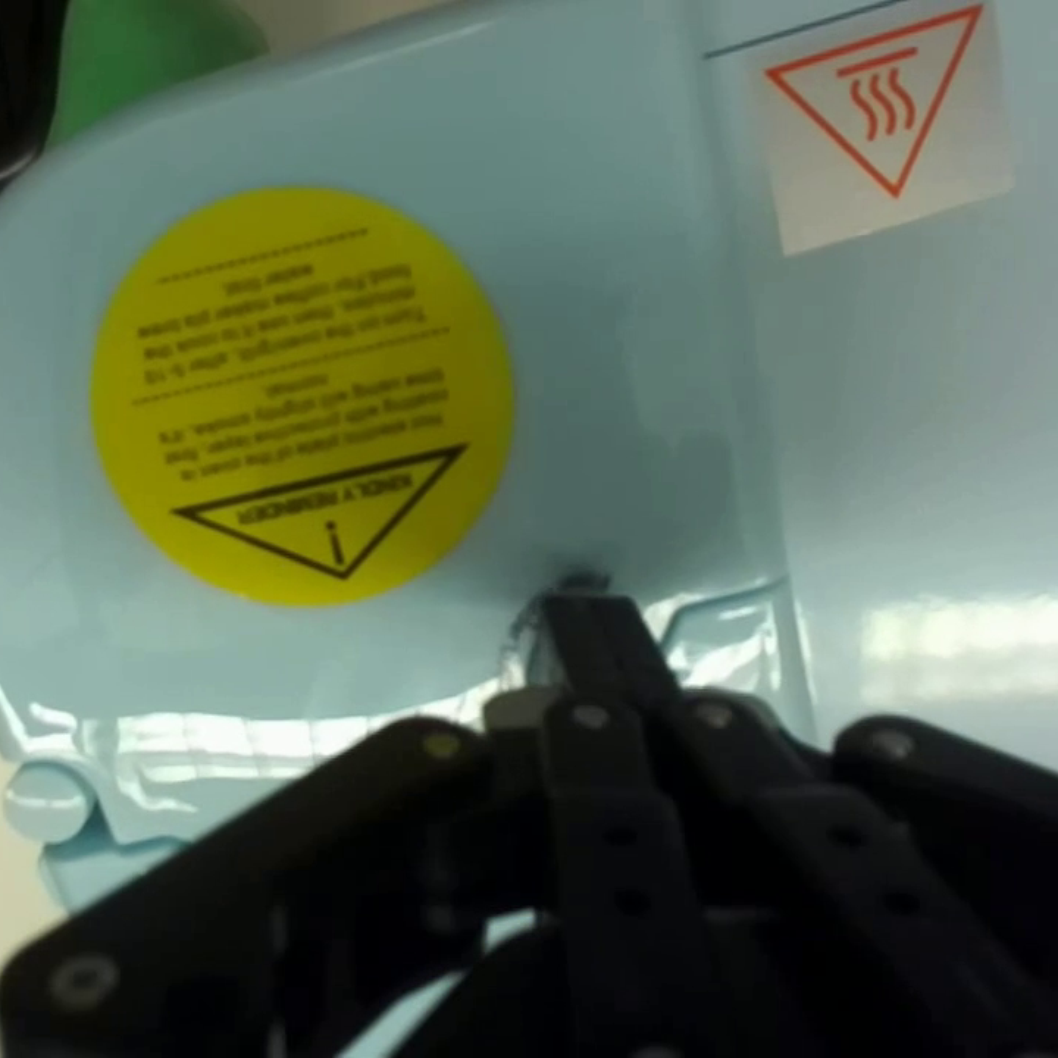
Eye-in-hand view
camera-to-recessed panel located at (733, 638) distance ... 0.179 m.
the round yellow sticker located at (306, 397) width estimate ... 0.064 m.
